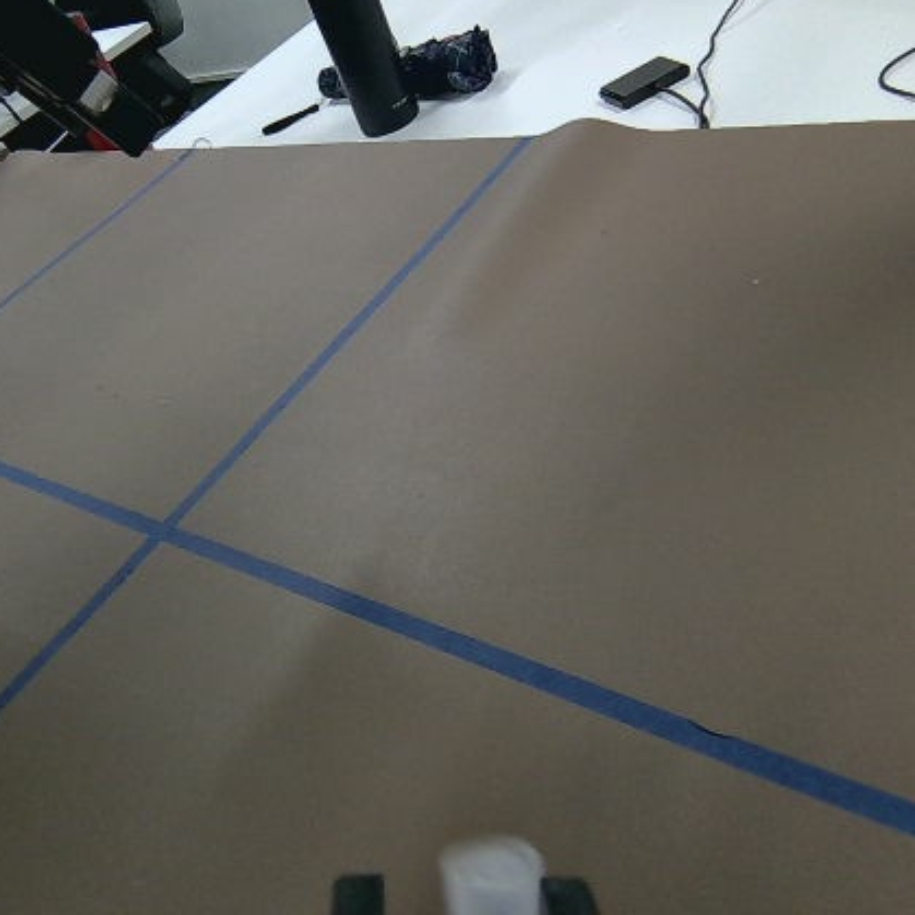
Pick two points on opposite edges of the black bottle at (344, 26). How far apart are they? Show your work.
Real span ~ 6.4 cm
Endpoints: (324, 34), (382, 13)
Apparent span = sqrt((382 - 324)**2 + (34 - 13)**2) = 62 px
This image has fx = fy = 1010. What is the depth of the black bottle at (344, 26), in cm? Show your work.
Depth = focal length * real span / apparent span = 1010 * 6.4 / 62 = 104.3 cm
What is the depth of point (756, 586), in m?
0.378
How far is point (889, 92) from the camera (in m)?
0.804
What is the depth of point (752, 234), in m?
0.545
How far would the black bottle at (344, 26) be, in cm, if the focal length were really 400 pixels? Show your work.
Depth = focal length * real span / apparent span = 400 * 6.4 / 62 = 41.3 cm
